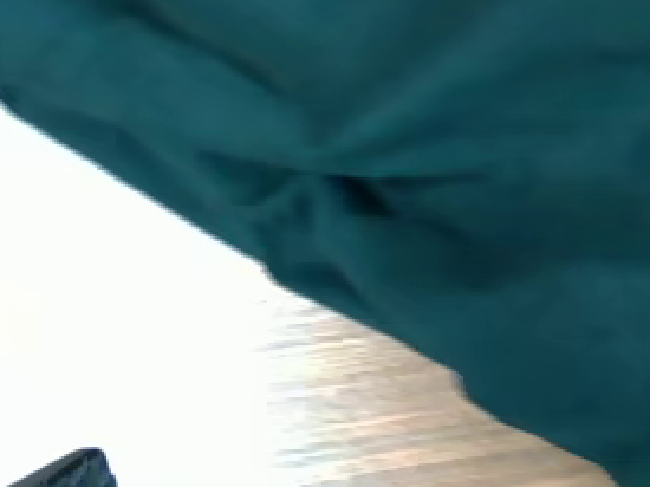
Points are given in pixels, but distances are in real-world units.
dist the spot at pixel [585, 450] to the spot at pixel [351, 365]? Tell me briefly. Answer: ~92 mm
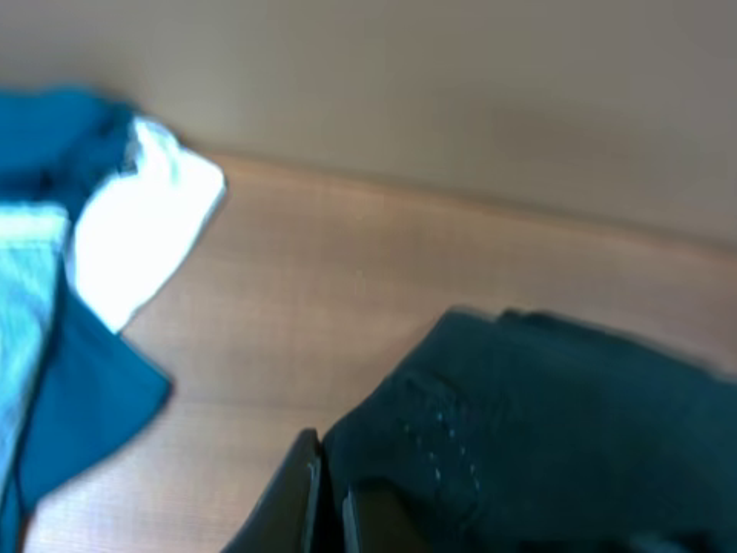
dist the spot at pixel [734, 206] to the spot at pixel [372, 195]? Tell me briefly. Answer: ~349 mm
